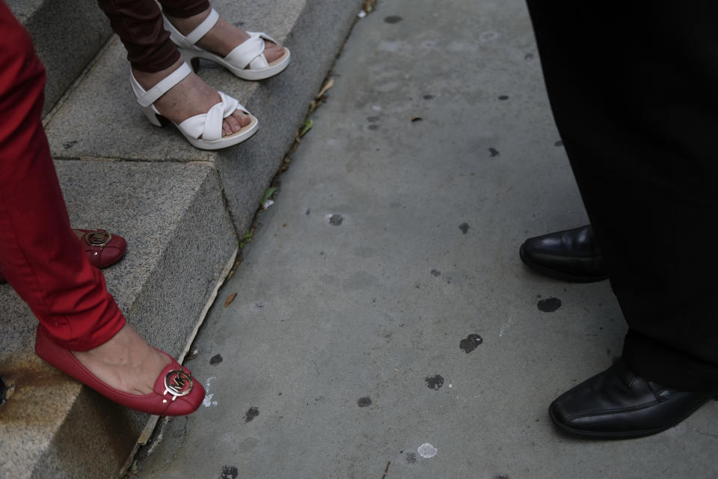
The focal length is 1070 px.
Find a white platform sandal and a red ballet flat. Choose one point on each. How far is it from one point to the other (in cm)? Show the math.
White platform sandal: at (237, 58), depth ≈ 184.5 cm
Red ballet flat: at (155, 403), depth ≈ 138.2 cm
Offset in the image plane ≈ 52.7 cm
Depth offset = 184.5 − 138.2 = 46.3 cm
Distance = √(offset in the image plane² + depth offset²) = √(52.7² + 46.3²) = 70.1 cm
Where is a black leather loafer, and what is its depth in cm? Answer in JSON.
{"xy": [621, 406], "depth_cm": 144.2}
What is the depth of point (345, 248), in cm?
177.6
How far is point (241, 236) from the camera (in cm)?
181.2
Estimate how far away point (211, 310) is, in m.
1.701
